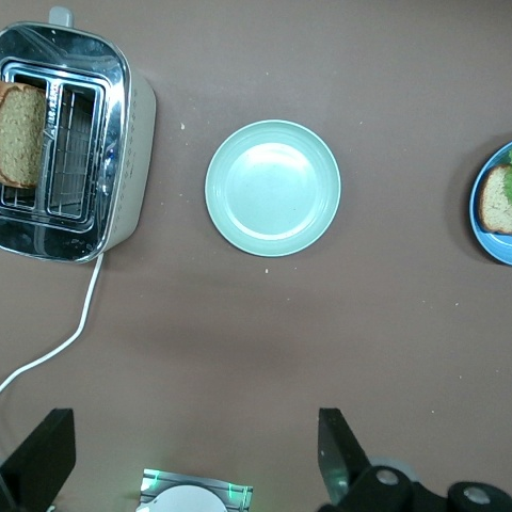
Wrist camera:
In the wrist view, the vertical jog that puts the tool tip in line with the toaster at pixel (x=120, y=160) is 5.7 inches up.
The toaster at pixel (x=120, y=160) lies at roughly 17.6 inches from the camera.
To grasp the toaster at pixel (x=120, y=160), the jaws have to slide left.
